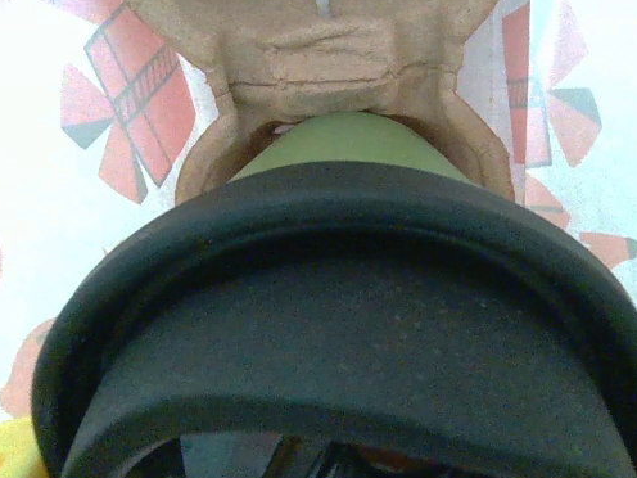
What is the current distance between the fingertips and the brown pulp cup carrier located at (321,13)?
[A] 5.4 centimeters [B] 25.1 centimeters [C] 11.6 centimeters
[C]
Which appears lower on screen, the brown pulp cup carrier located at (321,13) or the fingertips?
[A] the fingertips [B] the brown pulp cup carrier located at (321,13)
[A]
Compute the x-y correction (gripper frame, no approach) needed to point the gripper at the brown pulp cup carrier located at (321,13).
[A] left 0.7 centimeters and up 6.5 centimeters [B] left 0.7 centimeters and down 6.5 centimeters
[A]
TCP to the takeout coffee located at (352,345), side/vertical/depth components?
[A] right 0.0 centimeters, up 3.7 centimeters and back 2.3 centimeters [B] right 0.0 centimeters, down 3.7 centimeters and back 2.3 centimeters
[A]
